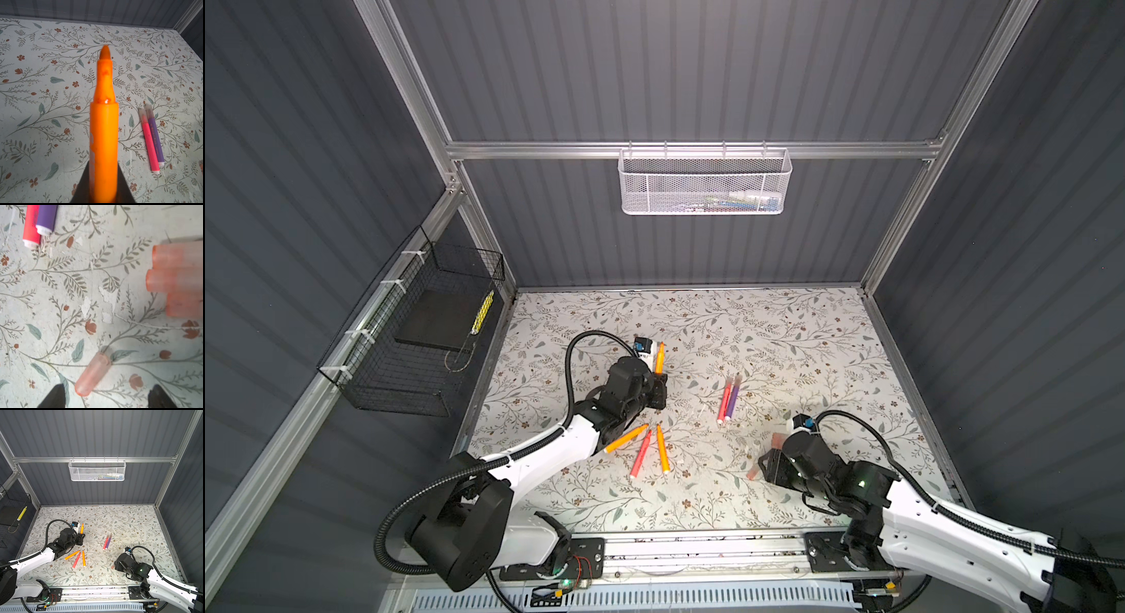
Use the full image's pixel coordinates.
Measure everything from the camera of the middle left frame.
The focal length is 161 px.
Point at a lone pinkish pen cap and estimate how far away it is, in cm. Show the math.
Position in the image: (92, 377)
Opposite edges: (78, 395), (106, 355)
Apparent size = √((106 − 78)² + (395 − 355)²) = 49 px
Physical size ≈ 3.9 cm
Distance from the camera = focal length × physical size / apparent size = 161 × 3.9 / 49 = 12.8 cm
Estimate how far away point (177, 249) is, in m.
0.104
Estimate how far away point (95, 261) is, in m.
0.144
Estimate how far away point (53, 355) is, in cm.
16.6
